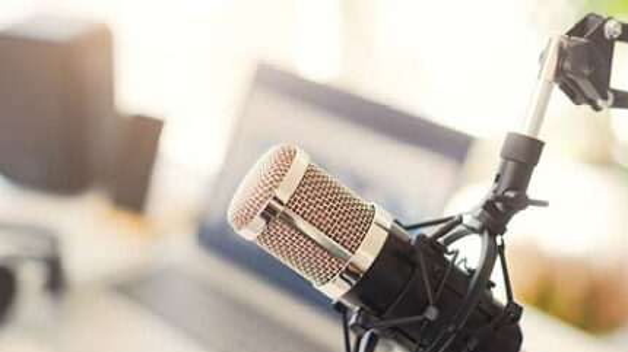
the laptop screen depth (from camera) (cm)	122
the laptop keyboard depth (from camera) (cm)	115
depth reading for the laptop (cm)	123
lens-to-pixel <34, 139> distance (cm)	137
